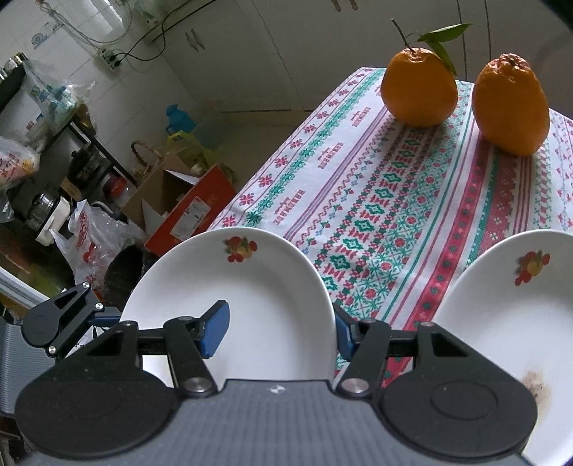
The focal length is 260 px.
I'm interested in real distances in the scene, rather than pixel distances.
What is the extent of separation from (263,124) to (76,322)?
1456 mm

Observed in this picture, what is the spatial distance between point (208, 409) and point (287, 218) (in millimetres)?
189

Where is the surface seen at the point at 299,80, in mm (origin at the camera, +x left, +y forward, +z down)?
(-100, 1008, -724)

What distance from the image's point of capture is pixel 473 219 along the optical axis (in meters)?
0.157

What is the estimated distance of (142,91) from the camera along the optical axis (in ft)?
4.106

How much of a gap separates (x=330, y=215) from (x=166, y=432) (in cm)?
19.3

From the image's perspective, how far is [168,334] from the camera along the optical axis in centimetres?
8.2

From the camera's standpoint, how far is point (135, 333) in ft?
0.259

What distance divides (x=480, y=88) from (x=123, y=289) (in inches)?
41.91

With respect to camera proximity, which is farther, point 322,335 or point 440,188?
point 440,188

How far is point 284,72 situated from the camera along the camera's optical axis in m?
1.007

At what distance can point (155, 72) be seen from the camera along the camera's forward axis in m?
1.250

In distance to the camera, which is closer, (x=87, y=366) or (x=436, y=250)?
(x=87, y=366)

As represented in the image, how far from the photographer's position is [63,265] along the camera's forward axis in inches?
38.74

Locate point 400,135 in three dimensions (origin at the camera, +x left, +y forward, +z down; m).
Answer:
(-0.121, 0.226, -0.108)

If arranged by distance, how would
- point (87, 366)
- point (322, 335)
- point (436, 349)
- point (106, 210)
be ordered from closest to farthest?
point (87, 366), point (436, 349), point (322, 335), point (106, 210)

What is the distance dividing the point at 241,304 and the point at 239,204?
0.119 m

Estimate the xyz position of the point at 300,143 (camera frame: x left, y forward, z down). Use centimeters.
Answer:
(-2.6, 27.5, -11.1)

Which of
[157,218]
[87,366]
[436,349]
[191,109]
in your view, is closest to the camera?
[87,366]

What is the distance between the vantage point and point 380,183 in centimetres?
20.7

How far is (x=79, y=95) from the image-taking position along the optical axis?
724mm

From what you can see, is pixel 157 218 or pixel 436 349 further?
pixel 157 218

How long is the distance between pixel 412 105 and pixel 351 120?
7.9cm
